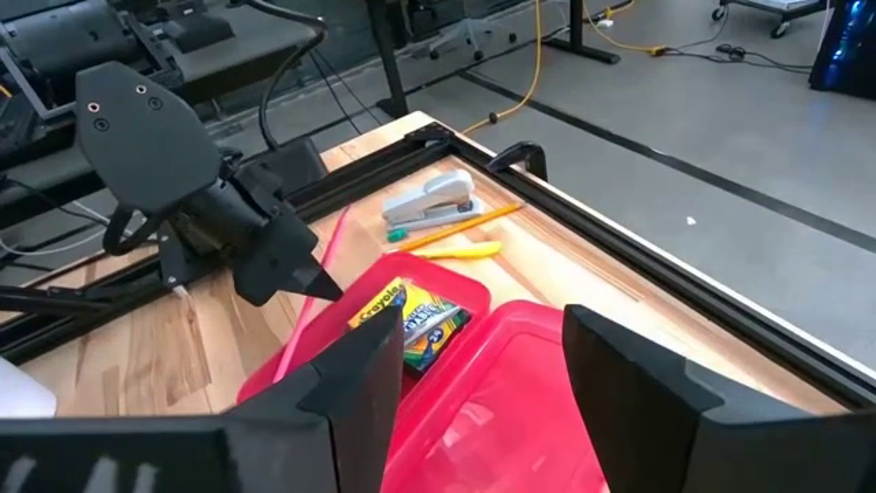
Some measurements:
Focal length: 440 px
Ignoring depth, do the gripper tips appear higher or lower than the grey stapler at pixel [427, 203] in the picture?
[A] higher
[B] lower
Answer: [B]
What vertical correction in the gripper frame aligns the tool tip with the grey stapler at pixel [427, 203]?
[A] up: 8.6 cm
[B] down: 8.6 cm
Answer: [B]
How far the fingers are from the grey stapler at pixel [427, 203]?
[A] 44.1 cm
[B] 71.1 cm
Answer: [A]
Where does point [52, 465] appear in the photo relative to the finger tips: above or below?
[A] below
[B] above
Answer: [A]
